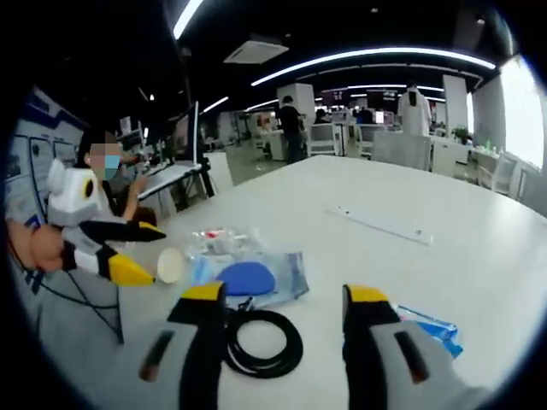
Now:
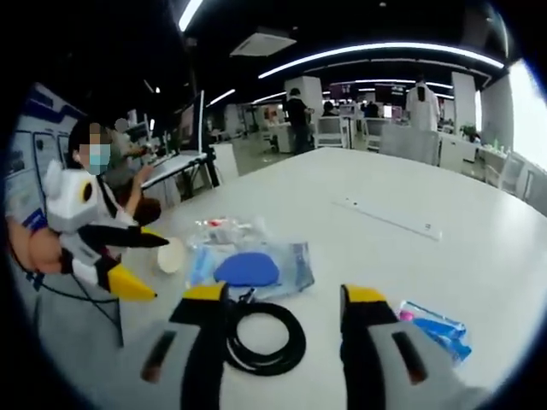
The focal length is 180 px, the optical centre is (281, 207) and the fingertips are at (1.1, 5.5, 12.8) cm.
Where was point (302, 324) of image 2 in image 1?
[299, 330]
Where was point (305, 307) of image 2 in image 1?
[301, 313]
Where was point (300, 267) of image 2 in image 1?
[295, 276]
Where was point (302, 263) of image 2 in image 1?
[296, 272]
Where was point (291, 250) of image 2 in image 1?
[286, 260]
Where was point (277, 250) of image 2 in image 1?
[272, 260]
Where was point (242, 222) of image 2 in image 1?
[238, 233]
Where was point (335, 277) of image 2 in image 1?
[329, 284]
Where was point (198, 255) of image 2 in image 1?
[196, 266]
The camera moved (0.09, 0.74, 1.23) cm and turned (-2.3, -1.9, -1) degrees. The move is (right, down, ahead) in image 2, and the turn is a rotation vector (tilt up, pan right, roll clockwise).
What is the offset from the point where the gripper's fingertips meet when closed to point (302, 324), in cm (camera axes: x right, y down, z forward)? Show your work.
Match in image 1: (299, 330)
Lens distortion: too large to triangulate
Estimated depth ≈ 19.6 cm
Right of the camera ≈ 2.8 cm
Down from the camera ≈ 15.2 cm
Offset = (right, down, depth) - fingertips = (2.8, 15.2, 19.6) - (1.1, 5.5, 12.8) = (1.7, 9.7, 6.8) cm
Would the fingertips close on that exact spot? no
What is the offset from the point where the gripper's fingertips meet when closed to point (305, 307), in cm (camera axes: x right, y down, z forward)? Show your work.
Match in image 1: (301, 313)
Lens distortion: too large to triangulate
Estimated depth ≈ 22.0 cm
Right of the camera ≈ 3.4 cm
Down from the camera ≈ 13.8 cm
Offset = (right, down, depth) - fingertips = (3.4, 13.8, 22.0) - (1.1, 5.5, 12.8) = (2.3, 8.3, 9.2) cm
Would the fingertips close on that exact spot? no
